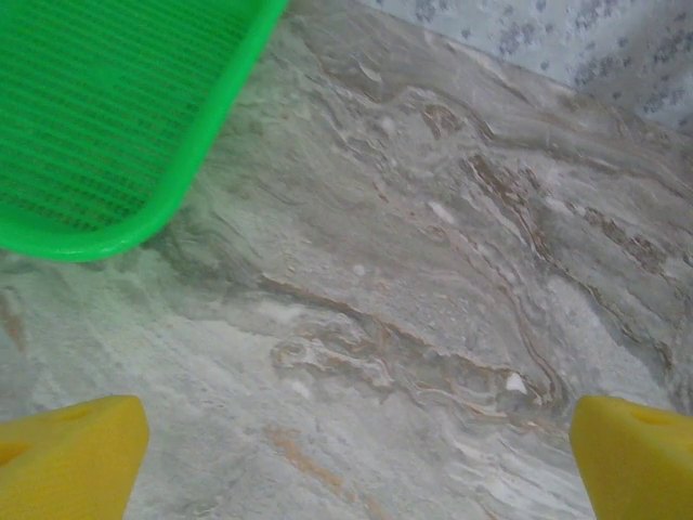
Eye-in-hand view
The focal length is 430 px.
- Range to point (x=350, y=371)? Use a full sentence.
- The camera sees point (x=350, y=371) at a depth of 35.1 centimetres.
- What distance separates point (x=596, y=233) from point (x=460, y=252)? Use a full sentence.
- The straight-line distance between point (x=596, y=233) and point (x=460, y=252) is 18.8 centimetres.
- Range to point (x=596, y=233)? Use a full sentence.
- The distance between the lens and point (x=596, y=233) is 49.0 centimetres.
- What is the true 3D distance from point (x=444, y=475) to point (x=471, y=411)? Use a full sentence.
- Between point (x=444, y=475) and point (x=471, y=411), the distance is 5.8 centimetres.
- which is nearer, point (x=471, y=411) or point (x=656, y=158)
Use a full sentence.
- Of point (x=471, y=411) and point (x=656, y=158), the one in front from the camera's view is point (x=471, y=411).
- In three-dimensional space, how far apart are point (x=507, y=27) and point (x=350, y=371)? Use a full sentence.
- Point (x=350, y=371) lies at a distance from point (x=507, y=27) of about 44.8 centimetres.
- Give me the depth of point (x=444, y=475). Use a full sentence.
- In camera coordinates, point (x=444, y=475) has a depth of 34.3 centimetres.
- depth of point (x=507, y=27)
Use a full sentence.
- From the lens, point (x=507, y=27) is about 51.0 centimetres away.
